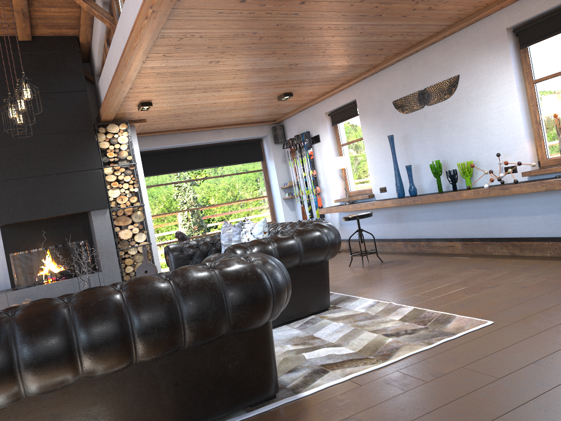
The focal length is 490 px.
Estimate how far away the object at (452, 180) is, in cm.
594.9
